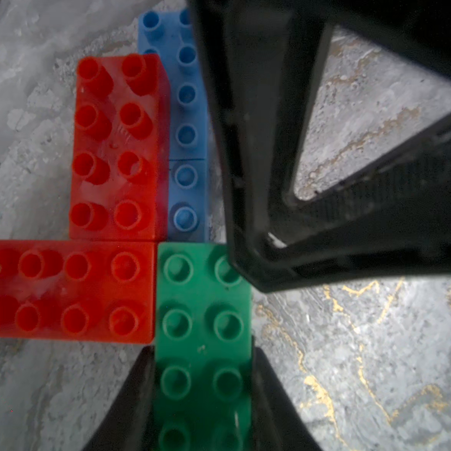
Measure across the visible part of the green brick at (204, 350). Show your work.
True size ≈ 3.2 cm
Edges: (154, 350), (251, 351)
Apparent size = √((251 − 154)² + (351 − 350)²) = 97 px
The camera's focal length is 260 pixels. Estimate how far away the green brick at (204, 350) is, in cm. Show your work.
Depth = focal length × true size ÷ apparent size = 260 × 3.2 ÷ 97 = 8.6 cm
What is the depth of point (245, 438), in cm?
8.1
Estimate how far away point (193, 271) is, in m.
0.086
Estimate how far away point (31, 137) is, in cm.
13.3
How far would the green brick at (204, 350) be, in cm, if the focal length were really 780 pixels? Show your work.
Depth = focal length × true size ÷ apparent size = 780 × 3.2 ÷ 97 = 25.7 cm
